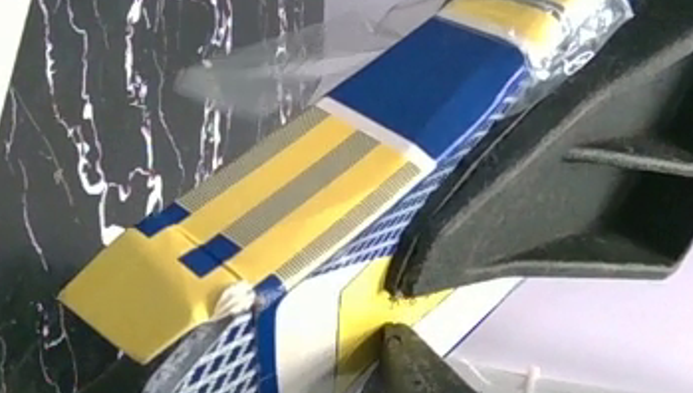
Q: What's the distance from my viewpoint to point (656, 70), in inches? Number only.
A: 5.8
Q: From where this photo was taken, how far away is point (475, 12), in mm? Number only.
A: 141
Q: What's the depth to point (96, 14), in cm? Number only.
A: 35.2
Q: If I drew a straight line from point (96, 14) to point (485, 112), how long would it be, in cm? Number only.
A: 25.8
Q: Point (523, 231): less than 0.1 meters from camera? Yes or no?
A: no
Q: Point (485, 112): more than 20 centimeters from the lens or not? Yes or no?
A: no
